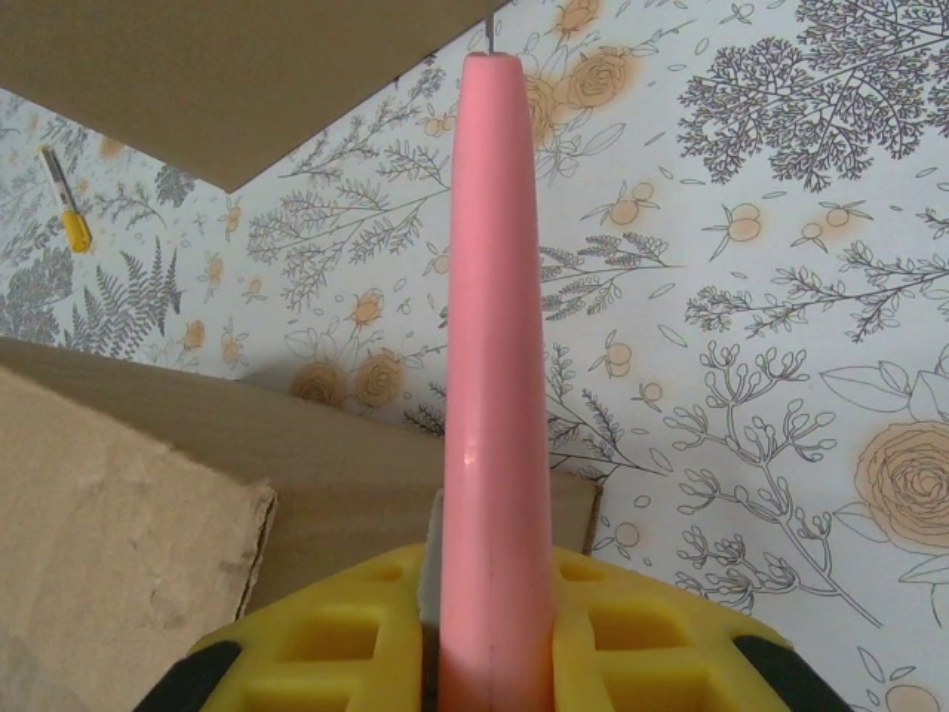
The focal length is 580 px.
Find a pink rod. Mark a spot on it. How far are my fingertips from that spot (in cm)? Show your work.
Where the fingertips would meet: at (486, 576), depth ≈ 9.3 cm
Pink rod: at (496, 668), depth ≈ 5.8 cm
Forward = object depth - fingertip depth = 5.8 - 9.3 = -3.5 cm
Right of the fingertips ≈ 0.1 cm
Down from the fingertips ≈ -0.4 cm
Total distance = √(forward² + right² + down²) = √((-3.5)² + 0.1² + (-0.4)²) = 3.5 cm
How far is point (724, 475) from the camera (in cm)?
20.6
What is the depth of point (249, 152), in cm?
34.4
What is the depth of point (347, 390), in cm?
29.7
